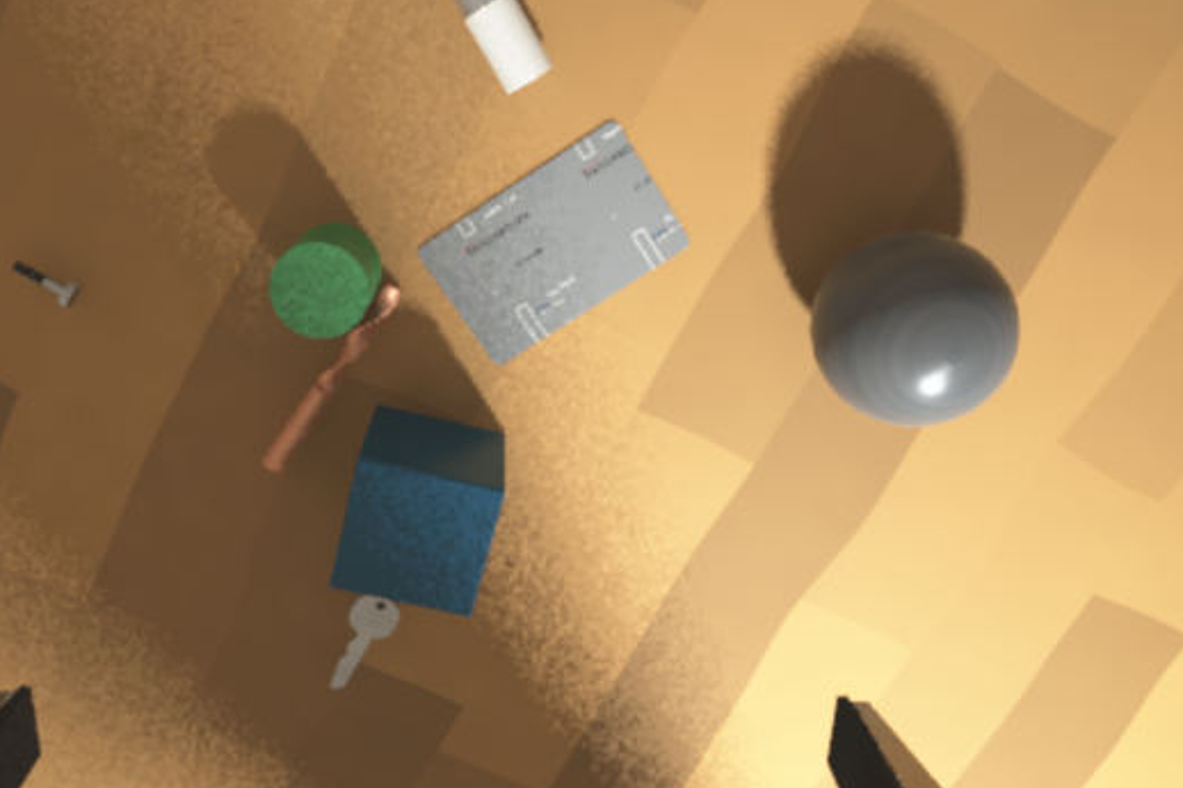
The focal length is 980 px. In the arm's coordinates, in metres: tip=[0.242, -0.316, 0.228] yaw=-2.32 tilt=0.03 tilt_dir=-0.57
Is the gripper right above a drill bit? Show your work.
Drill bit: at (330, 382)
Where the gripper would land: (482, 286)
Gap right in the picture ≈ -0.057 m
Gap up in the picture ≈ -0.037 m
Picture right, in the arm's axes = (cos(yaw), sin(yaw)) = (cos(-2.32), sin(-2.32)) = (-0.681, -0.732)
Picture up, in the arm's axes = (-sin(yaw), cos(yaw)) = (0.732, -0.681)
Move = gap right × picture right + gap up × picture up = -0.057 × (-0.681, -0.732) + (-0.037) × (0.732, -0.681) = (0.012, 0.067) m
Goal = tip + move = (0.242, -0.316) + (0.012, 0.067) = (0.254, -0.249) m
Length of the move = √(0.012² + 0.067²) = 0.068 m
Lined up (within 0.02 m)? 0.068 ≥ 0.02, so no
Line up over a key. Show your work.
Key: at (368, 626)
Where the gripper would land: (482, 286)
Gap right in the picture ≈ -0.045 m
Gap up in the picture ≈ -0.143 m
Picture right, in the arm's axes = (cos(yaw), sin(yaw)) = (cos(-2.32), sin(-2.32)) = (-0.681, -0.732)
Picture up, in the arm's axes = (-sin(yaw), cos(yaw)) = (0.732, -0.681)
Move = gap right × picture right + gap up × picture up = -0.045 × (-0.681, -0.732) + (-0.143) × (0.732, -0.681) = (-0.074, 0.130) m
Goal = tip + move = (0.242, -0.316) + (-0.074, 0.130) = (0.168, -0.186) m
Length of the move = √((-0.074)² + 0.130²) = 0.150 m
Lined up before the move (within 0.02 m)? 0.150 ≥ 0.02, so no
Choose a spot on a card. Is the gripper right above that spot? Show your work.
Card: at (556, 245)
Where the gripper would land: (482, 286)
Gap right in the picture ≈ 0.026 m
Gap up in the picture ≈ 0.016 m
Picture right, in the arm's axes = (cos(yaw), sin(yaw)) = (cos(-2.32), sin(-2.32)) = (-0.681, -0.732)
Picture up, in the arm's axes = (-sin(yaw), cos(yaw)) = (0.732, -0.681)
Move = gap right × picture right + gap up × picture up = 0.026 × (-0.681, -0.732) + 0.016 × (0.732, -0.681) = (-0.006, -0.030) m
Goal = tip + move = (0.242, -0.316) + (-0.006, -0.030) = (0.236, -0.346) m
Length of the move = √((-0.006)² + (-0.030)²) = 0.031 m
Lined up (within 0.02 m)? 0.031 ≥ 0.02, so no
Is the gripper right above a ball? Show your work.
Ball: at (914, 330)
Where the gripper would land: (482, 286)
Gap right in the picture ≈ 0.135 m
Gap up in the picture ≈ 0.005 m, after correcting for the viewing angle (in raw pixels, the point is below the landing spot)
Picture right, in the arm's axes = (cos(yaw), sin(yaw)) = (cos(-2.32), sin(-2.32)) = (-0.681, -0.732)
Picture up, in the arm's axes = (-sin(yaw), cos(yaw)) = (0.732, -0.681)
Move = gap right × picture right + gap up × picture up = 0.135 × (-0.681, -0.732) + 0.005 × (0.732, -0.681) = (-0.088, -0.102) m
Goal = tip + move = (0.242, -0.316) + (-0.088, -0.102) = (0.154, -0.418) m
Length of the move = √((-0.088)² + (-0.102)²) = 0.135 m
Lined up (within 0.02 m)? 0.135 ≥ 0.02, so no
